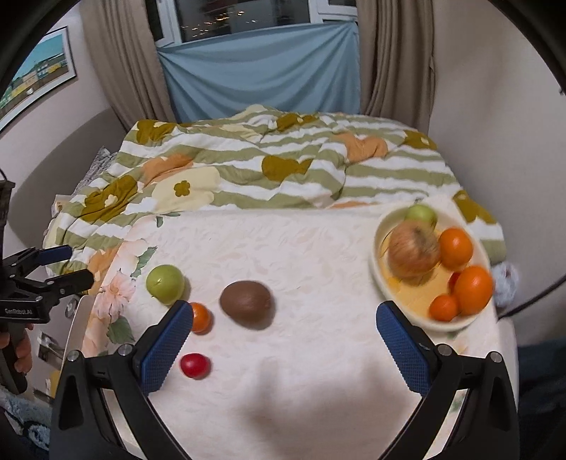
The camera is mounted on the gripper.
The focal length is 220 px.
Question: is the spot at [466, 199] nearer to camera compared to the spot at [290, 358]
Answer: No.

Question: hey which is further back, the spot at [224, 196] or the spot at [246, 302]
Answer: Out of the spot at [224, 196] and the spot at [246, 302], the one further from the camera is the spot at [224, 196].

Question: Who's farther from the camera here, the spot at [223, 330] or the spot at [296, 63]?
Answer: When the spot at [223, 330] and the spot at [296, 63] are compared by camera distance, the farther is the spot at [296, 63].

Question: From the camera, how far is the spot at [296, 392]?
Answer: The spot at [296, 392] appears at a camera distance of 192 mm.

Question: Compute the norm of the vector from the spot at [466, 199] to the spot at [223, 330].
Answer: In the real scene, the spot at [466, 199] and the spot at [223, 330] are separated by 674 mm, point to point.

